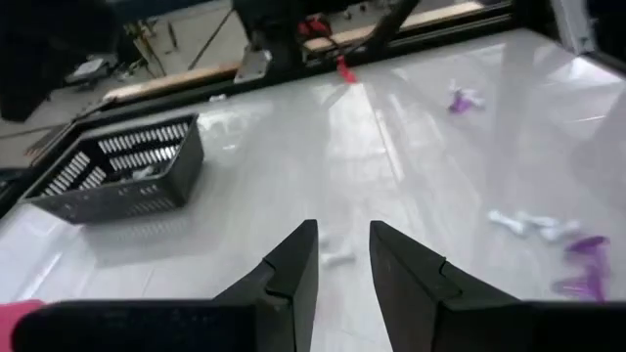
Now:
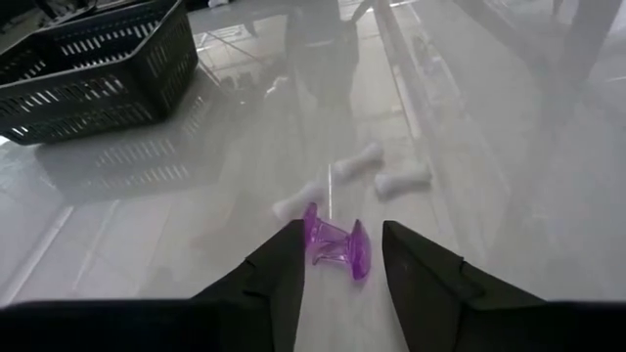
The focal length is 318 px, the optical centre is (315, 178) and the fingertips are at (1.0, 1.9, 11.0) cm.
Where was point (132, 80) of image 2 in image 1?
[164, 185]
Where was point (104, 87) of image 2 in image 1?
[143, 190]
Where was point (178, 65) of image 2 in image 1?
[192, 163]
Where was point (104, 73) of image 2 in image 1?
[145, 183]
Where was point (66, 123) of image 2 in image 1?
[109, 212]
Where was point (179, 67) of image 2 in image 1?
[193, 166]
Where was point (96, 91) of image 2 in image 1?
[137, 193]
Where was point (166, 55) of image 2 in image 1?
[185, 160]
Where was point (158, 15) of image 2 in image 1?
[177, 124]
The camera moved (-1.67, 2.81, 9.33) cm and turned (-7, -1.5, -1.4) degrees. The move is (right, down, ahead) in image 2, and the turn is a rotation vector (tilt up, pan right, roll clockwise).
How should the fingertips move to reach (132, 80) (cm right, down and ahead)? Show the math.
Same point in image 1: (164, 185)
Lens distortion: small
With the camera's turn undone = (164, 185) rotated by (7, 1.5, 1.4) degrees = (174, 143)
Shift in y = 143 - 80 = 63 px
Pixels from centre = 143 - 178 = -35 px
Depth = (focal length · move down - pixels from centre · move ahead) / shift = (318 · 2.81 - (-35) · 9.33) / 63 = (893.58 - (-326.55)) / 63 = 1220.13 / 63 = 19.4 cm
Right of the camera ≈ -11.3 cm
Down from the camera ≈ -6.1 cm
Offset = (right, down, depth) - fingertips = (-11.3, -6.1, 19.4) - (1.0, 1.9, 11.0) = (-12.3, -8.0, 8.4) cm
Between the fingers? no
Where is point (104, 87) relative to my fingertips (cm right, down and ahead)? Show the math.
Same point in image 1: (143, 190)
Lens distortion: small
With the camera's turn undone = (143, 190) rotated by (7, 1.5, 1.4) degrees = (153, 147)
Shift in y = 147 - 87 = 60 px
Pixels from centre = 147 - 178 = -31 px
Depth = (focal length · move down - pixels from centre · move ahead) / shift = (318 · 2.81 - (-31) · 9.33) / 60 = (893.58 - (-289.23)) / 60 = 1182.81 / 60 = 19.7 cm
Right of the camera ≈ -13.3 cm
Down from the camera ≈ -5.7 cm
Offset = (right, down, depth) - fingertips = (-13.3, -5.7, 19.7) - (1.0, 1.9, 11.0) = (-14.3, -7.6, 8.7) cm
Between the fingers? no
